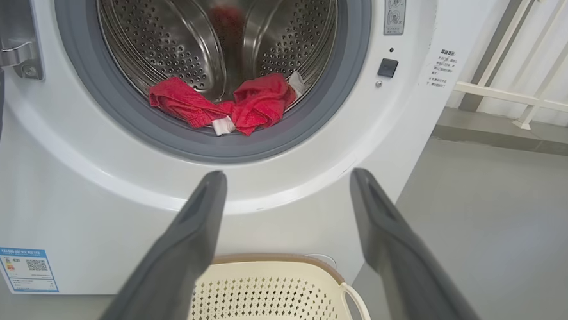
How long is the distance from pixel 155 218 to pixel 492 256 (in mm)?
976

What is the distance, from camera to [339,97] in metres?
0.415

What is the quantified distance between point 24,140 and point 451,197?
1.235m

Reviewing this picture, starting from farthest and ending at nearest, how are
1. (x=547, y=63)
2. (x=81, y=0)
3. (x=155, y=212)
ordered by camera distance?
(x=547, y=63)
(x=155, y=212)
(x=81, y=0)

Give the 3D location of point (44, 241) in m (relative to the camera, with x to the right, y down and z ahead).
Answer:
(-0.344, 0.117, 0.448)

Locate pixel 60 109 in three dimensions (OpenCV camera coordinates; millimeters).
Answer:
(-264, -60, 366)

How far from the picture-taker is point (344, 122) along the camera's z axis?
1.436 ft

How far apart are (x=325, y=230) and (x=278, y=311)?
188 mm

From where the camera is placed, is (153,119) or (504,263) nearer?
(153,119)

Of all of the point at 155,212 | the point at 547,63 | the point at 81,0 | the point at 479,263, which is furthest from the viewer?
the point at 547,63

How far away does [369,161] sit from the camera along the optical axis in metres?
0.465

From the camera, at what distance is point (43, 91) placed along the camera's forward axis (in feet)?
1.144

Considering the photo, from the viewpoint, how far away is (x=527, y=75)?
1.389 m

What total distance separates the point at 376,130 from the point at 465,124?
4.056ft

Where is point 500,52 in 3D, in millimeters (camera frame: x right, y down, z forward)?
(950, -469, 1322)

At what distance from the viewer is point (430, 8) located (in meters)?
0.357

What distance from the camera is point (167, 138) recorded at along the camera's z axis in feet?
1.368

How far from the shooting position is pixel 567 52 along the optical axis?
1.293 meters

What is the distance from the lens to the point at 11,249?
44.6 cm

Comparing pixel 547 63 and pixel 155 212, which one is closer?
pixel 155 212

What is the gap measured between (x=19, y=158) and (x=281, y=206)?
346mm

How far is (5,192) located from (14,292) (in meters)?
0.205

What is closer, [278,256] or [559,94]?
[278,256]
